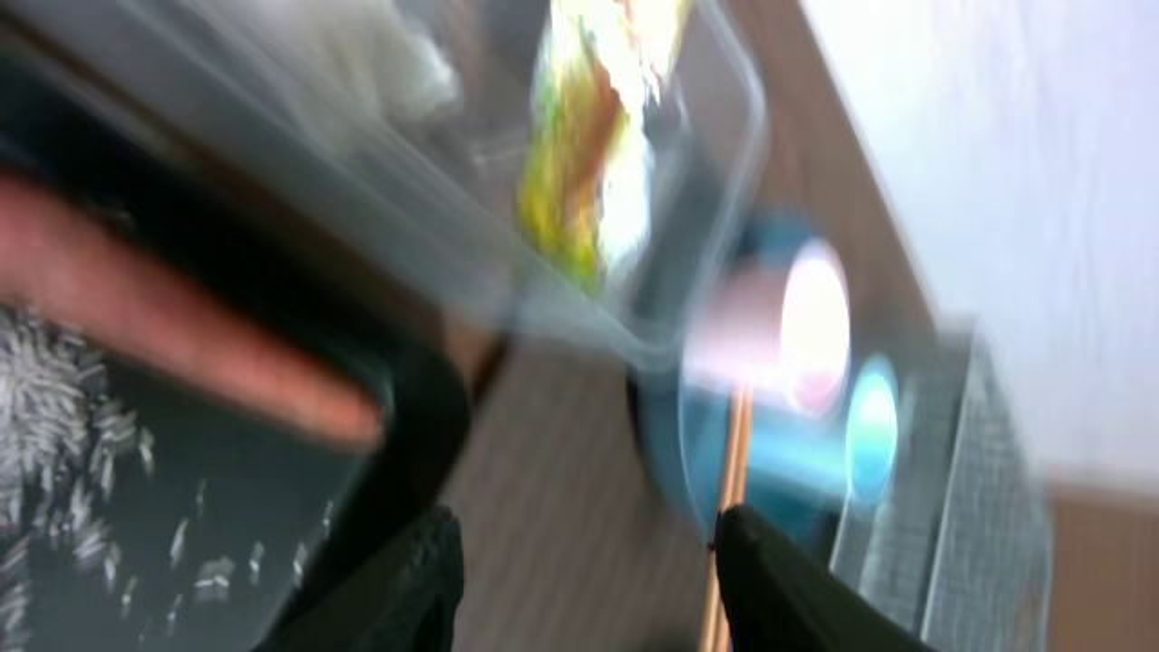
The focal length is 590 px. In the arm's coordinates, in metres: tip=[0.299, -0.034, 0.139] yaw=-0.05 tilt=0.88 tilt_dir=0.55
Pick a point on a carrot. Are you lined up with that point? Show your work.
Carrot: at (95, 283)
Going straight down, the gripper lands at: (287, 428)
Offset right in the picture ≈ -0.050 m
Offset up in the picture ≈ 0.044 m
Picture right, in the arm's axes = (cos(yaw), sin(yaw)) = (cos(-0.05), sin(-0.05)) = (0.999, -0.050)
Picture up, in the arm's axes = (-sin(yaw), cos(yaw)) = (0.050, 0.999)
Move = offset right * picture right + offset up * picture up = -0.050 * (0.999, -0.050) + 0.044 * (0.050, 0.999) = (-0.048, 0.046) m
Goal = tip + move = (0.299, -0.034) + (-0.048, 0.046) = (0.251, 0.012) m
Distance to move = sqrt((-0.048)^2 + 0.046^2) = 0.066 m
Lined up (within 0.02 m)? 0.066 >= 0.02, so no
